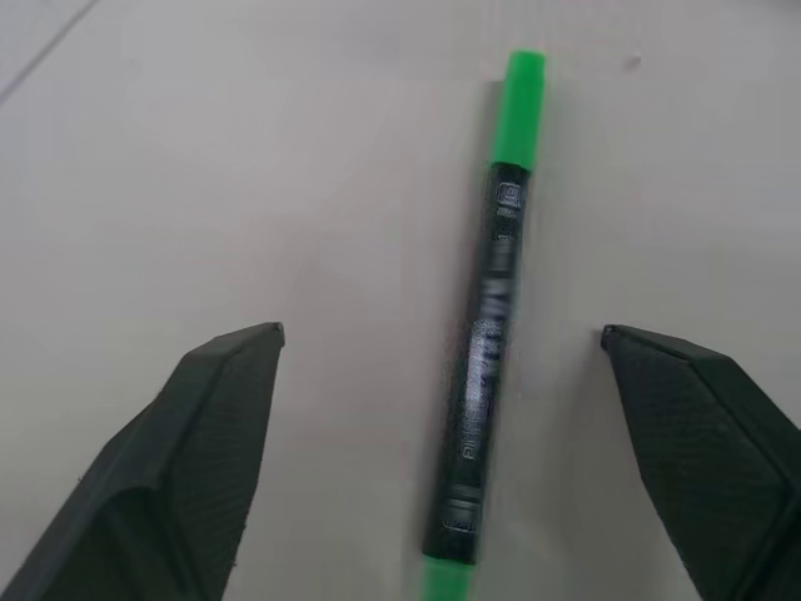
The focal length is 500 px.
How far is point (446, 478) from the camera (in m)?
0.104
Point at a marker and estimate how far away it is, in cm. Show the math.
Position in the image: (489, 328)
Endpoints: (464, 323), (508, 330)
Size in the image = √((508 − 464)² + (330 − 323)²) = 45 px
Real size ≈ 1.0 cm
Distance from the camera = focal length × real size ÷ size in the image = 500 × 1.0 ÷ 45 = 11.1 cm
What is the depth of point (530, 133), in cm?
12.0
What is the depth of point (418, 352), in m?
0.123
